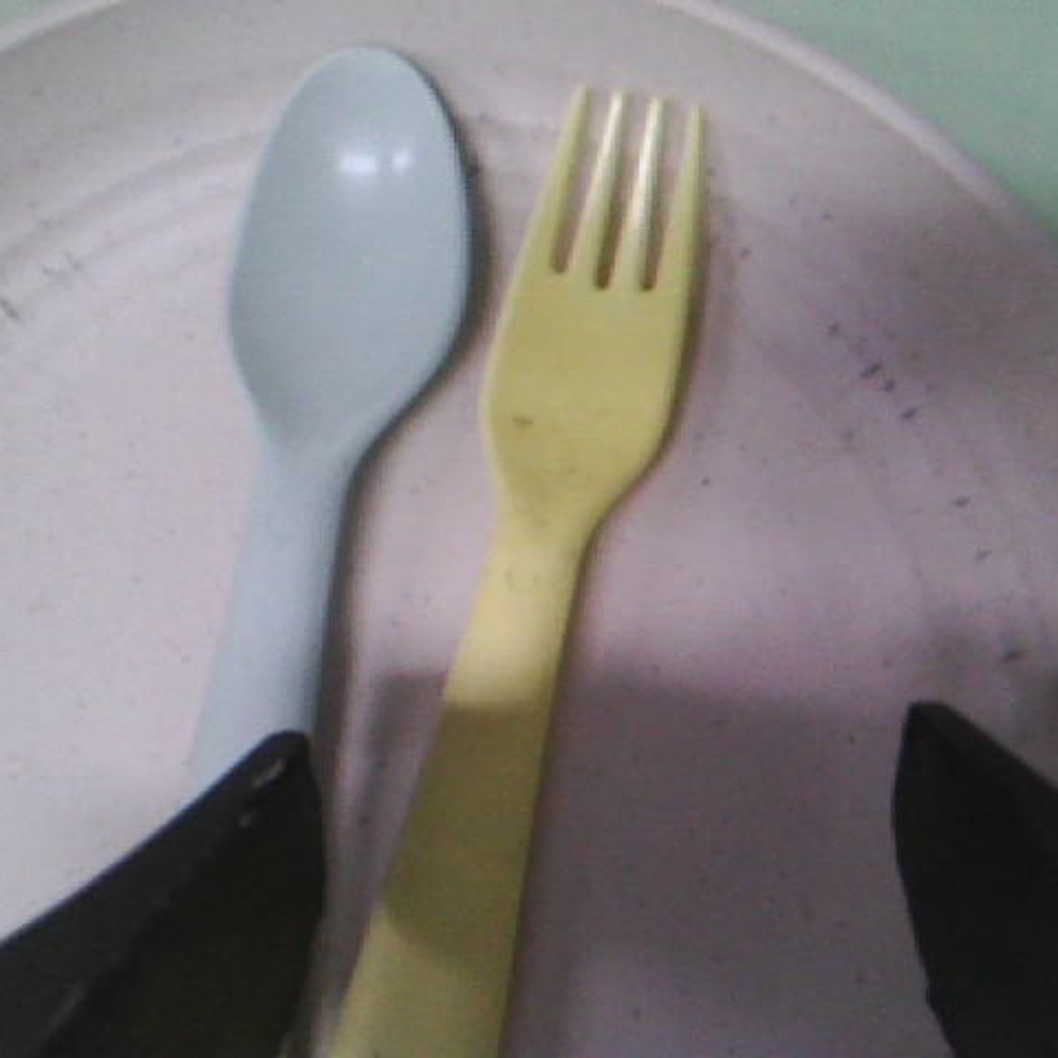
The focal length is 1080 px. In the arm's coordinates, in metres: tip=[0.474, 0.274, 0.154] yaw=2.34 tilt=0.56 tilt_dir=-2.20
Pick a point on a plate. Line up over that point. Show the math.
Plate: at (920, 490)
Spot straight below the gripper: (645, 785)
Error right in the image ≈ 0.038 m
Error up in the image ≈ 0.037 m
Image right, in the arm's axes = (cos(yaw), sin(yaw)) = (cos(2.34), sin(2.34)) = (-0.696, 0.718)
Image up, in the arm's axes = (-sin(yaw), cos(yaw)) = (-0.718, -0.696)
Move = error right · image right + error up · image up = 0.038 · (-0.696, 0.718) + 0.037 · (-0.718, -0.696) = (-0.053, 0.002) m
Target = tip + move = (0.474, 0.274) + (-0.053, 0.002) = (0.421, 0.276) m
Distance to move = √((-0.053)² + 0.002²) = 0.053 m
Lined up before moving (within 0.02 m)? 0.053 ≥ 0.02, so no
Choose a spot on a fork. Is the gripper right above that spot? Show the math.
Fork: at (591, 331)
Spot straight below the gripper: (645, 785)
Error right in the image ≈ -0.004 m
Error up in the image ≈ 0.059 m
Image right, in the arm's axes = (cos(yaw), sin(yaw)) = (cos(2.34), sin(2.34)) = (-0.696, 0.718)
Image up, in the arm's axes = (-sin(yaw), cos(yaw)) = (-0.718, -0.696)
Move = error right · image right + error up · image up = -0.004 · (-0.696, 0.718) + 0.059 · (-0.718, -0.696) = (-0.040, -0.044) m
Target = tip + move = (0.474, 0.274) + (-0.040, -0.044) = (0.434, 0.230) m
Distance to move = √((-0.040)² + (-0.044)²) = 0.059 m
Lined up (within 0.02 m)? 0.059 ≥ 0.02, so no
